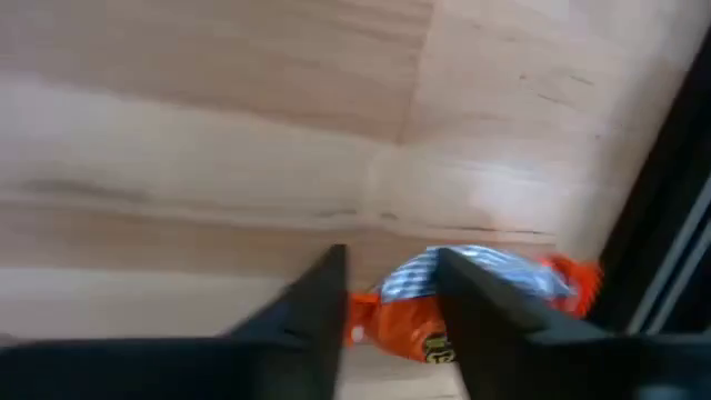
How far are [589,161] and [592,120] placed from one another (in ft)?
0.04

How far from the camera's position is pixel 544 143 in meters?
0.11

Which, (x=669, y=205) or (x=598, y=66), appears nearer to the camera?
(x=598, y=66)

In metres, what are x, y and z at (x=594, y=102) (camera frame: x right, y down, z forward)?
(0.069, -0.029, 0.106)

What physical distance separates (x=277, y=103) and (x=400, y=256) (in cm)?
5.3

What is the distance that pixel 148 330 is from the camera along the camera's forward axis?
0.09m

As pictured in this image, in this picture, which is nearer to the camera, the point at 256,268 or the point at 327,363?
the point at 327,363

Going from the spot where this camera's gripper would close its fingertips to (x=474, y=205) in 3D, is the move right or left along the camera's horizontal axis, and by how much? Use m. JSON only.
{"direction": "right", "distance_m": 0.023}

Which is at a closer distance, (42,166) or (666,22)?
(42,166)

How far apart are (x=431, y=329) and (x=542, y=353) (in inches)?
2.04

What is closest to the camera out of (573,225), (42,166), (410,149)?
(42,166)

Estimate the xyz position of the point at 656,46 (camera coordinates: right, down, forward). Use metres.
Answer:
(0.086, -0.045, 0.104)

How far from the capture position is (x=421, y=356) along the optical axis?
105mm

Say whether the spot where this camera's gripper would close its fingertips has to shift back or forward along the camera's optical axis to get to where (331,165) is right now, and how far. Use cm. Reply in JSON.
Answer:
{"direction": "back", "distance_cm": 2.0}

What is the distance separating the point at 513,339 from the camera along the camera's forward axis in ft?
0.20

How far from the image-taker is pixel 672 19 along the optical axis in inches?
4.03

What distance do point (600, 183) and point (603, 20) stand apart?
5.2 cm

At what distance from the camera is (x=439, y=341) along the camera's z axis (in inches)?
4.12

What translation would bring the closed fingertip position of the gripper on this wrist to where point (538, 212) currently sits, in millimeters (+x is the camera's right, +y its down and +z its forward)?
(47, -14, 8)

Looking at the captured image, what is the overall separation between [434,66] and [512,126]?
0.03 m

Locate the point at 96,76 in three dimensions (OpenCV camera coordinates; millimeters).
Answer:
(-51, -24, 68)

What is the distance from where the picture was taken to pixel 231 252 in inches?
3.56

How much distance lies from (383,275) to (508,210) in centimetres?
4.4

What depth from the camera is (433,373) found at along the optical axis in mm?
133

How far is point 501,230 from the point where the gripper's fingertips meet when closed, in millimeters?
36

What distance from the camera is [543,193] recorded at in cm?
11.4

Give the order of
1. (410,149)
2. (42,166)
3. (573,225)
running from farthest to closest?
1. (573,225)
2. (410,149)
3. (42,166)
